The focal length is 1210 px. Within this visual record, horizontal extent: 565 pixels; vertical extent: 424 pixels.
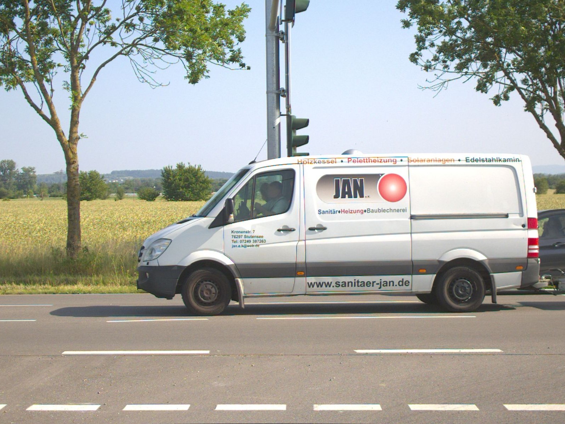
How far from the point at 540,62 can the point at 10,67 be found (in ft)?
51.3

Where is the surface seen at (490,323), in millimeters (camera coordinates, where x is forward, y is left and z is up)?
(15981, -2738, -1453)

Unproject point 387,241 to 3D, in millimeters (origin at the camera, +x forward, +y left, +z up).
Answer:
(17220, -1489, -419)

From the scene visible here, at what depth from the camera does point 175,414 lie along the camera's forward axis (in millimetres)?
8731

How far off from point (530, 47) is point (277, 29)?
15.3 meters

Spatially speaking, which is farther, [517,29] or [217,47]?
[217,47]

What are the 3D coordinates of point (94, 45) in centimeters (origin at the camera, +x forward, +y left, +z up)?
(3345, 521, 458)

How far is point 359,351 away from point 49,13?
2536 cm

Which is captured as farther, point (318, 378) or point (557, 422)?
point (318, 378)

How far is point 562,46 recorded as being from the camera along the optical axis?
36748mm

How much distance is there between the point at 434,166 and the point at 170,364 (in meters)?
6.99

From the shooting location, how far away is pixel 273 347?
42.7 feet

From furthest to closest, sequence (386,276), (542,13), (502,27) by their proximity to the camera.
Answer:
(502,27) > (542,13) > (386,276)

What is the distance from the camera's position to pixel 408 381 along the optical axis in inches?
408

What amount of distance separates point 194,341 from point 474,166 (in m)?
5.71

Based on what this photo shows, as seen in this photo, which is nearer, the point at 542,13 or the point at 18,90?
the point at 542,13

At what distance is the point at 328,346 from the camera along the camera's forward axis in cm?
1316

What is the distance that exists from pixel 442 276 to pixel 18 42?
17.7 metres

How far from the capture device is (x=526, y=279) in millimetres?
17396

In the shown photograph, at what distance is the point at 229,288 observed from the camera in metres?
17.0

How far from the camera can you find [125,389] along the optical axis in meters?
9.87

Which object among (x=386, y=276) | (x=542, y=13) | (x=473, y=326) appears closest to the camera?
(x=473, y=326)

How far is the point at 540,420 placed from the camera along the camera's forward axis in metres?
8.44
